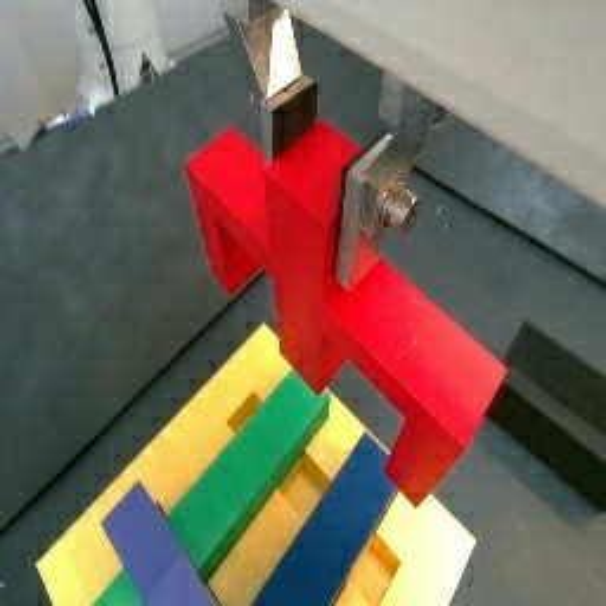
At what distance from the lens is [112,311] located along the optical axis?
0.38 metres

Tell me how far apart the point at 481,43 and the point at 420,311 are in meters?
0.09

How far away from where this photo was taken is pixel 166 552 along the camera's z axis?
0.760 feet

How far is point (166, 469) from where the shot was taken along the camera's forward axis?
0.991 feet

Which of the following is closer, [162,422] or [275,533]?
[275,533]

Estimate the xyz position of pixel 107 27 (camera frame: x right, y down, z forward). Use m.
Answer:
(-0.240, -0.267, 0.468)

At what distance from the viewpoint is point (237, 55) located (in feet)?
1.53

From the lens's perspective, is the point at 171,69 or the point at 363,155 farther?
the point at 171,69

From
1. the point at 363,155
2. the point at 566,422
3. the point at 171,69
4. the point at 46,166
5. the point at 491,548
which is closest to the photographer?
the point at 363,155

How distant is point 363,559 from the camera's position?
0.29 m

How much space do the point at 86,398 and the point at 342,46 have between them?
492 mm

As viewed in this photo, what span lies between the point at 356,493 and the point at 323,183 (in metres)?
0.19

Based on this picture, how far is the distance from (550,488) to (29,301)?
0.51 meters

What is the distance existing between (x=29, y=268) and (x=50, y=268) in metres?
0.02

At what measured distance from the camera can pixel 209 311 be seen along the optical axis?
0.43 metres

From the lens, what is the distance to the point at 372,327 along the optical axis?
0.14 meters

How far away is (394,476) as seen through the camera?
17.5 centimetres

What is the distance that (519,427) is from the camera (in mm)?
360

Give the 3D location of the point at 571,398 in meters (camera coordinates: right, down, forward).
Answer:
(0.284, 0.072, 0.378)

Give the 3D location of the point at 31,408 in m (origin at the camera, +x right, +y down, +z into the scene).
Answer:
(-0.242, 0.071, 0.337)

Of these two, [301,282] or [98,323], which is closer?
[301,282]

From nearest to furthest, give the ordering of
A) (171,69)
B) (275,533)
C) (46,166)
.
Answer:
(275,533) < (46,166) < (171,69)

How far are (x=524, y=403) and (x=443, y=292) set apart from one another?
152mm
